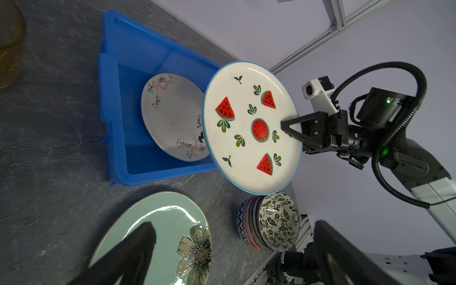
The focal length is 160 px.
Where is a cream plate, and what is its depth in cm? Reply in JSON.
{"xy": [171, 99], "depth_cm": 36.3}
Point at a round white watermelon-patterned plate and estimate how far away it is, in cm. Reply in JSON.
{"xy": [247, 104], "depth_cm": 26.7}
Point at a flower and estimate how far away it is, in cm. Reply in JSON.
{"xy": [195, 249], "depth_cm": 31.7}
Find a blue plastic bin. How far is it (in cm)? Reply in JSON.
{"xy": [138, 54], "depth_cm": 31.6}
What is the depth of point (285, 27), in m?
0.665
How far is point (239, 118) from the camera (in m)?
0.253
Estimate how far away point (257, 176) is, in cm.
24.9
